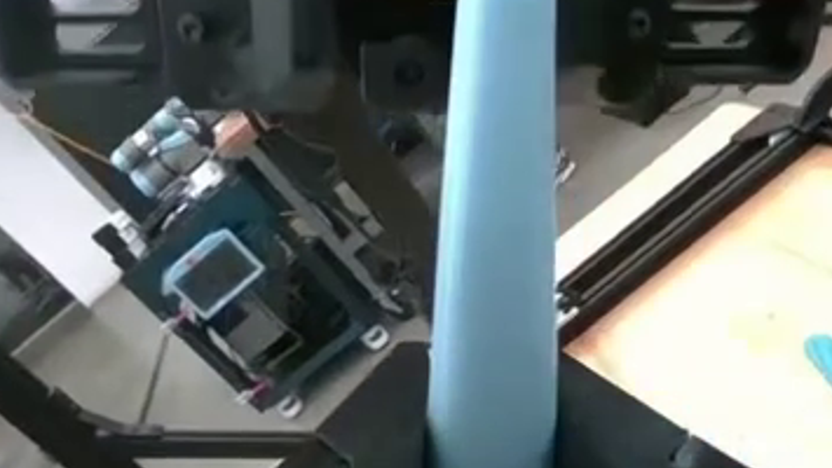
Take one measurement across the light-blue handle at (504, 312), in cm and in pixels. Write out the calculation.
True span ≈ 1.2 cm
Opposite edges: (435, 310), (554, 314)
Apparent span = √((554 − 435)² + (314 − 310)²) = 119 px
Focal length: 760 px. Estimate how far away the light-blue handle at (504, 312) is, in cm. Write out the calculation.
Depth = focal length × true span ÷ apparent span = 760 × 1.2 ÷ 119 = 7.7 cm
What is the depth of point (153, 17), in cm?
17.0
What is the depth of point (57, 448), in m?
0.681
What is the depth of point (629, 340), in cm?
69.5
